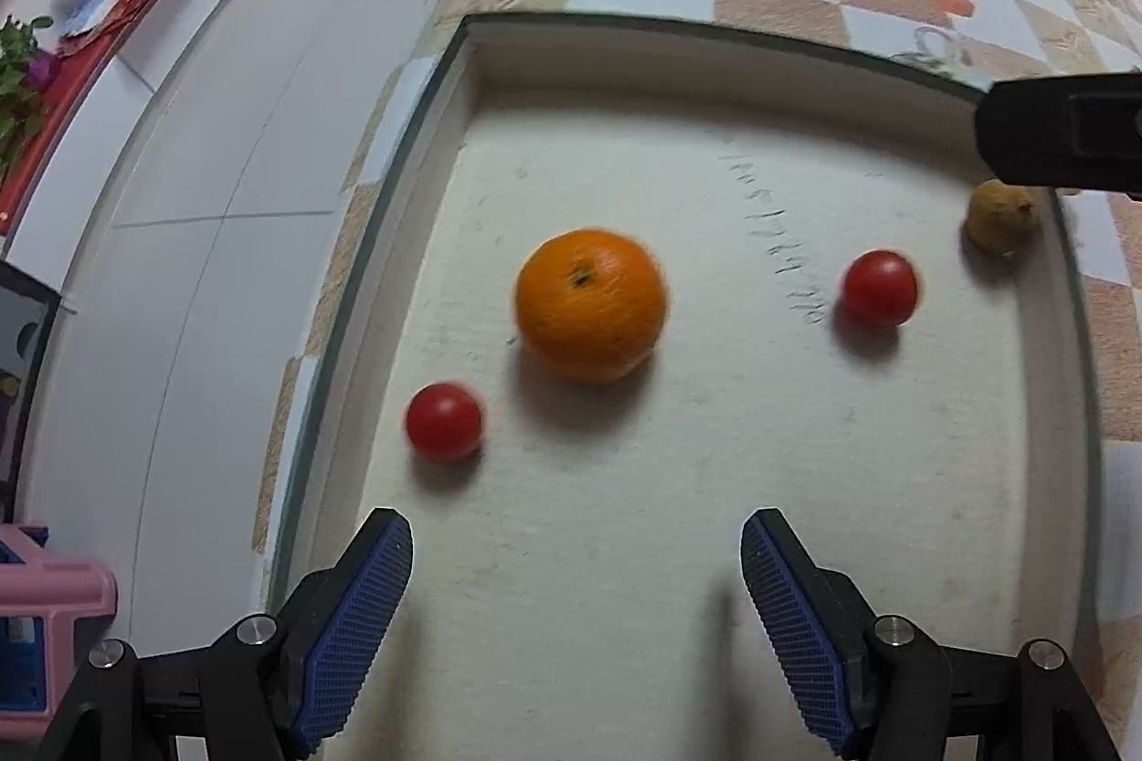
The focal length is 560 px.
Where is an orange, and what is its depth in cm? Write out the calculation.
Location: (587, 294)
Opposite edges: (565, 377), (613, 232)
Size in pixels = sqrt((613 - 565)^2 + (377 - 232)^2) = 153 px
Real size: about 3.7 cm
Depth = focal length * real size / size in pixels = 560 * 3.7 / 153 = 13.5 cm
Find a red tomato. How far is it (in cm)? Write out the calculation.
Location: (445, 418)
Opposite edges: (444, 382), (444, 461)
Size in pixels = 461 - 382 = 79 px
Real size: about 2.0 cm
Depth = focal length * real size / size in pixels = 560 * 2.0 / 79 = 14.2 cm
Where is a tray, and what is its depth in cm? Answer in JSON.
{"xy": [577, 740], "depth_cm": 12.4}
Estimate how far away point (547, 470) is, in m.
0.147
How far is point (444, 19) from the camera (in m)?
0.211
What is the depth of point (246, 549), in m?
0.729
